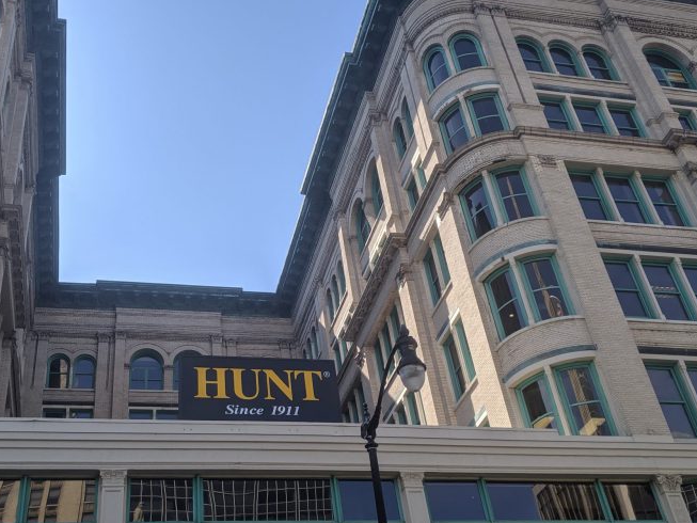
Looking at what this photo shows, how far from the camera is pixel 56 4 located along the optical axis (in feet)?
118

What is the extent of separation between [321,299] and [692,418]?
24.6m

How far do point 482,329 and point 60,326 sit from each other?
2807 cm

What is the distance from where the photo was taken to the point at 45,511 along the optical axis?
1746 centimetres

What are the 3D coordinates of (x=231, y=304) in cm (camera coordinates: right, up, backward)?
(-694, -255, -5032)

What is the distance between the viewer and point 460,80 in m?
31.7

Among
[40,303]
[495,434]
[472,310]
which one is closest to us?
[495,434]

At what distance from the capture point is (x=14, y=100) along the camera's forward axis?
33.8 metres

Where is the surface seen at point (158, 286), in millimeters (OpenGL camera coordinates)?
(-10878, -1435, -48511)

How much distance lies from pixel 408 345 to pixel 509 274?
43.6ft

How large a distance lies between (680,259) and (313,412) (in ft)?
45.8

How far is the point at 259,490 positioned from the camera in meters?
19.2

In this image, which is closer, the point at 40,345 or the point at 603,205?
the point at 603,205

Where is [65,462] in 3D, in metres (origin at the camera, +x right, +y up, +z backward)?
(-6.00, -4.27, -17.87)

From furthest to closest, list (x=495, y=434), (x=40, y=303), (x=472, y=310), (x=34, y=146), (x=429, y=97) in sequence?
(x=40, y=303) > (x=34, y=146) > (x=429, y=97) > (x=472, y=310) > (x=495, y=434)

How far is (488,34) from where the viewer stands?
1305 inches

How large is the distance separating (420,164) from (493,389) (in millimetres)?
10650

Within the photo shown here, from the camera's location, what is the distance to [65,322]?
46665 mm

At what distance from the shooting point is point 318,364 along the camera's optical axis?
76.9 ft

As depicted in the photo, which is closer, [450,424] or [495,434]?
[495,434]

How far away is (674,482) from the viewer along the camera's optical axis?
2209 cm

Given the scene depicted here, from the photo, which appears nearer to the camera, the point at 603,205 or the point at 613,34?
the point at 603,205

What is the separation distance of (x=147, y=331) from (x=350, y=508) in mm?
30434
